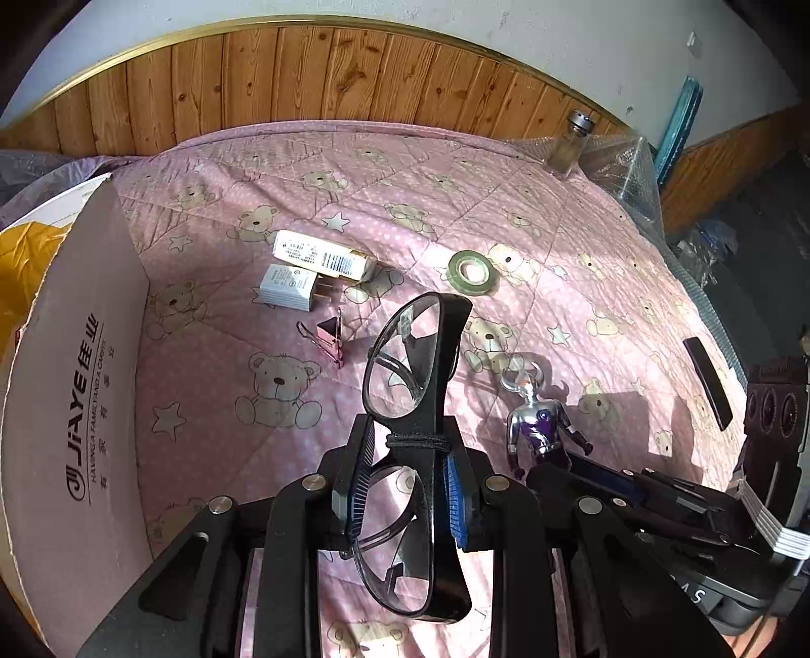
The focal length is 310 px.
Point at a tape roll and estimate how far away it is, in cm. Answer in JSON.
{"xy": [472, 272], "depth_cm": 30.4}
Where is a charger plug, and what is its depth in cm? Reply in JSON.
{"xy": [286, 285], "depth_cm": 22.5}
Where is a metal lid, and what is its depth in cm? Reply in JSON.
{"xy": [581, 121], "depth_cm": 47.9}
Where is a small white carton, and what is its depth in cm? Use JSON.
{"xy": [324, 256], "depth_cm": 21.9}
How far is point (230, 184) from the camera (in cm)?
30.6
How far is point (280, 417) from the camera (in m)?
0.189
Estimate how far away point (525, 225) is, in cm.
40.0
